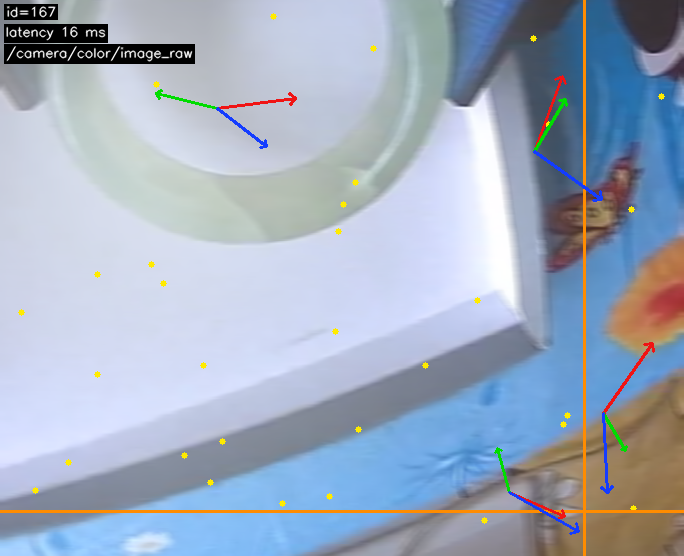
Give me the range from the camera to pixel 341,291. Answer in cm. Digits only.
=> 18.0
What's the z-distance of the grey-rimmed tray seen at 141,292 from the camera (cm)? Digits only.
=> 16.5
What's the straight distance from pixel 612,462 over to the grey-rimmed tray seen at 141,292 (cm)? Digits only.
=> 57.4
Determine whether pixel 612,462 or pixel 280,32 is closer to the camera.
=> pixel 280,32
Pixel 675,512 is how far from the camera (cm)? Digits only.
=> 67.1
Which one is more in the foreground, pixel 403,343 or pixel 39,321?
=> pixel 39,321
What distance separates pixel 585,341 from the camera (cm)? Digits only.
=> 22.5
